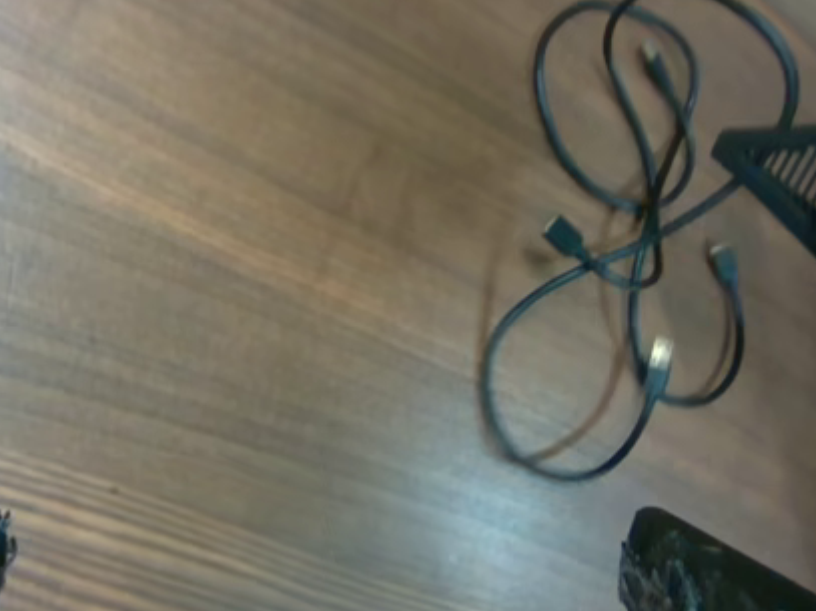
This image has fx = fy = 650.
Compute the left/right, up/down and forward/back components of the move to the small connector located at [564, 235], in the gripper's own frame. 0.156 m to the right, then 0.073 m down, then 0.326 m forward
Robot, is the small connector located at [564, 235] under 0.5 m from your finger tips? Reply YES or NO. YES
